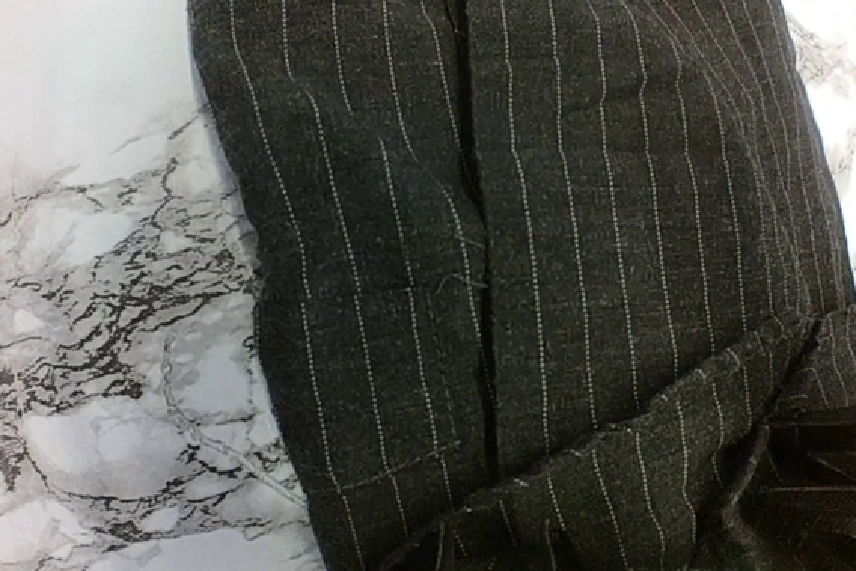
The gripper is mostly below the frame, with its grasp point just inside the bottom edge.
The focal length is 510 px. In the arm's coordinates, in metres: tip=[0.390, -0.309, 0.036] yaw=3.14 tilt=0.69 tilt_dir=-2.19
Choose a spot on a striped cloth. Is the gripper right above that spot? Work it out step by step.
Striped cloth: pixel (520, 140)
Where the gripper would land: (480, 539)
Offset right in the picture ~ 0.011 m
Offset up in the picture ~ 0.088 m
Picture right, in the arm's axes = (cos(yaw), sin(yaw)) = (cos(3.14), sin(3.14)) = (-1.000, 0.002)
Picture up, in the arm's axes = (-sin(yaw), cos(yaw)) = (-0.002, -1.000)
Move = offset right * picture right + offset up * picture up = 0.011 * (-1.000, 0.002) + 0.088 * (-0.002, -1.000) = (-0.011, -0.088) m
Goal = tip + move = (0.390, -0.309) + (-0.011, -0.088) = (0.379, -0.397) m
Distance to move = sqrt((-0.011)**2 + (-0.088)**2) = 0.089 m
Lined up (within 0.02 m)? 0.089 >= 0.02, so no
